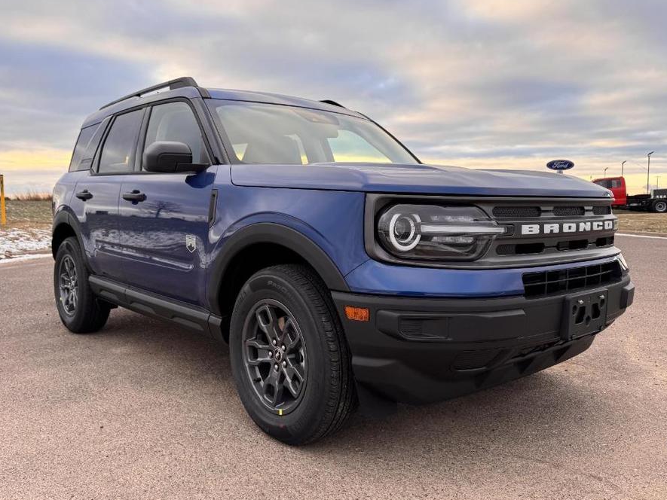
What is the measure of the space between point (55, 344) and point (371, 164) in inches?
128

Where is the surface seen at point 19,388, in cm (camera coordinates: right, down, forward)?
(-201, 88, 371)

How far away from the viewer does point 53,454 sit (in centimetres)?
279

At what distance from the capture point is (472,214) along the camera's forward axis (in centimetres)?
241

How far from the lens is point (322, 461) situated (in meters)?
2.73

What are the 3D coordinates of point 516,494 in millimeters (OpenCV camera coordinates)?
(768, 1026, 2429)

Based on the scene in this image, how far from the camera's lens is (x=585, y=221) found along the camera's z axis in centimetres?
285

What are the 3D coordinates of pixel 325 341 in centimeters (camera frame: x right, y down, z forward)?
(-4, 40, 256)

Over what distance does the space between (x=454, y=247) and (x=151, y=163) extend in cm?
180

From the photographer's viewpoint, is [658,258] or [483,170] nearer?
[483,170]

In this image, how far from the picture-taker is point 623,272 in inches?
122

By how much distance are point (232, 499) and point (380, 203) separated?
1.37 metres

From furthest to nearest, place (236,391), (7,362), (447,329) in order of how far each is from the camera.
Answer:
(7,362)
(236,391)
(447,329)

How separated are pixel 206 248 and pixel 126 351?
1.81 metres

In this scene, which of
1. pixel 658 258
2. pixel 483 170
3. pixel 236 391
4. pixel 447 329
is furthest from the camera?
pixel 658 258

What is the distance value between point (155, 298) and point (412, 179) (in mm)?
2111

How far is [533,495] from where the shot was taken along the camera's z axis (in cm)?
242

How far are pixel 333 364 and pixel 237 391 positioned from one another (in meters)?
1.14

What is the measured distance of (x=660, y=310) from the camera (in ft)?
19.3

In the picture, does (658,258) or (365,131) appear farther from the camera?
(658,258)

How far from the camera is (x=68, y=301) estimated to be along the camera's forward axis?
5.25 metres

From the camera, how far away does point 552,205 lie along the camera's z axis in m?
2.69

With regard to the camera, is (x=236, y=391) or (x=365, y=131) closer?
(x=236, y=391)
